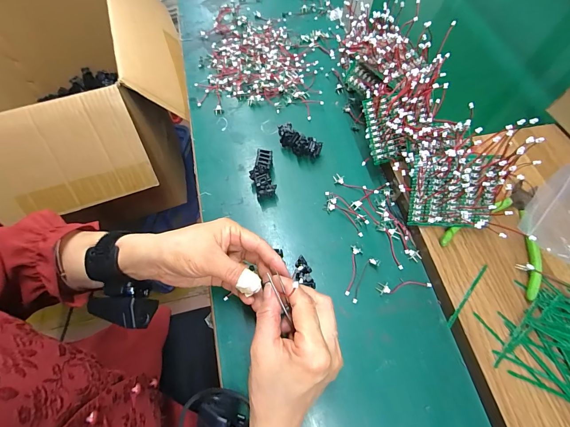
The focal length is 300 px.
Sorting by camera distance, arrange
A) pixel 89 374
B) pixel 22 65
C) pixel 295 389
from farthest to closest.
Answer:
1. pixel 22 65
2. pixel 89 374
3. pixel 295 389

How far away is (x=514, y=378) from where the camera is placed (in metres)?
0.29

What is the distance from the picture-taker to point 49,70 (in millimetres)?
869

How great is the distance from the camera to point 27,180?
48.3cm

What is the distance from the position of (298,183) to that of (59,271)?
0.952 feet

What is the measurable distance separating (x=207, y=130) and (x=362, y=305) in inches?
13.01

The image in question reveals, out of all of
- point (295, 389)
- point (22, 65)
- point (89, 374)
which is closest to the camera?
point (295, 389)

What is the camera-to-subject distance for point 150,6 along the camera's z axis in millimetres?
720

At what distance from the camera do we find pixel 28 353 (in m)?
0.21

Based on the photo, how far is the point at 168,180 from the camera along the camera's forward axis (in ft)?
2.20

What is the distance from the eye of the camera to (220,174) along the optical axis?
421mm

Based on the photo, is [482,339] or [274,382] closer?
[274,382]

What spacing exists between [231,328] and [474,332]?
254 millimetres

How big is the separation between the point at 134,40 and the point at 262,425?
66.2cm

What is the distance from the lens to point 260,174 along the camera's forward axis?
39.3cm

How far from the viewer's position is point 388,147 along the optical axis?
380 mm

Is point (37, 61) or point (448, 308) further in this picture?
point (37, 61)

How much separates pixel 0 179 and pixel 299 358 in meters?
0.55

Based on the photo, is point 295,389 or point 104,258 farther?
point 104,258

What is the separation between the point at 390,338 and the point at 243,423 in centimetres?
17.2

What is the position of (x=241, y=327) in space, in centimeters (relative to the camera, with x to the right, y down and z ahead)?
(-4.8, 12.7, 33.2)

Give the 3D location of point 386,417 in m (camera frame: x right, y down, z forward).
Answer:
(0.100, 0.202, 0.295)

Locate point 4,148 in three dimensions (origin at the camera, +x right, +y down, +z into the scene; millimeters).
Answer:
(-436, -102, 464)
